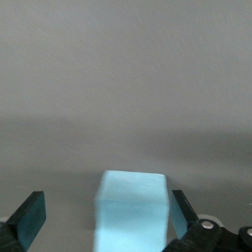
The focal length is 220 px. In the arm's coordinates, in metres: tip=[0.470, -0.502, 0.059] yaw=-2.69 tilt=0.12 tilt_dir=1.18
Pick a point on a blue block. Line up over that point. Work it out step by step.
Blue block: at (130, 212)
Spot straight below the gripper: (118, 171)
Offset right in the picture ≈ 0.015 m
Offset up in the picture ≈ -0.019 m
Picture right, in the arm's axes = (cos(yaw), sin(yaw)) = (cos(-2.69), sin(-2.69)) = (-0.900, -0.436)
Picture up, in the arm's axes = (-sin(yaw), cos(yaw)) = (0.436, -0.900)
Move = offset right · picture right + offset up · picture up = 0.015 · (-0.900, -0.436) + (-0.019) · (0.436, -0.900) = (-0.022, 0.011) m
Target = tip + move = (0.470, -0.502) + (-0.022, 0.011) = (0.448, -0.491) m
Distance to move = √((-0.022)² + 0.011²) = 0.025 m
Lined up to begin with (within 0.02 m)? 0.025 ≥ 0.02, so no
